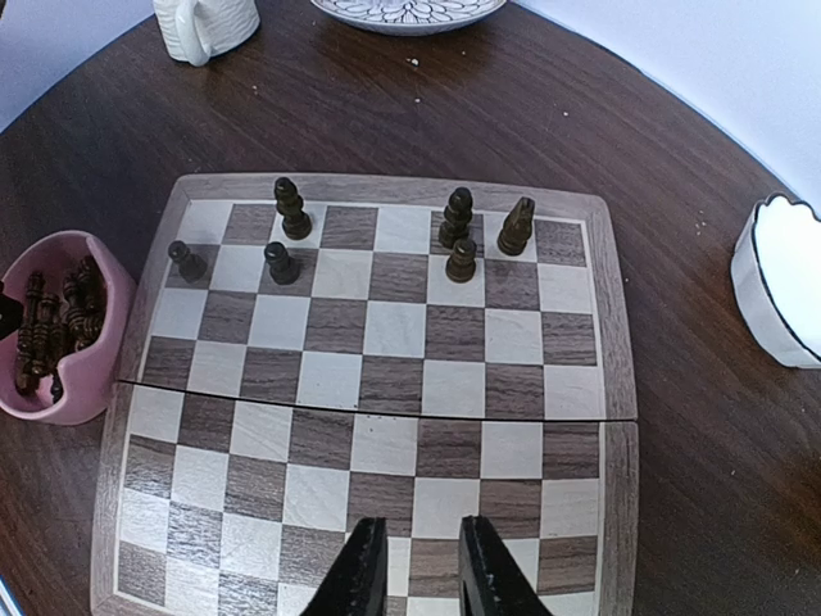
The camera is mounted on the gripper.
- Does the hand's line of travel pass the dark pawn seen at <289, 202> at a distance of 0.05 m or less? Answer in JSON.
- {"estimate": false}
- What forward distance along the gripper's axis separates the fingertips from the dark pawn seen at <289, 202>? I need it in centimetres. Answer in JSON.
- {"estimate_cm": 15.3}
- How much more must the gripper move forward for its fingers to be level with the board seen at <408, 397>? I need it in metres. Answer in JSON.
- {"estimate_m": 0.110}
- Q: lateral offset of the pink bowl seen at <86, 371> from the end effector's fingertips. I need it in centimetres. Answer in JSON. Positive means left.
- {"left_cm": 17.9}
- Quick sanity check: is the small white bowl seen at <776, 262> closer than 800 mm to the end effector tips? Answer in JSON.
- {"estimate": true}
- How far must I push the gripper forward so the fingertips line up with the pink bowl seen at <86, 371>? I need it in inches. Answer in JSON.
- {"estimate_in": 3.6}
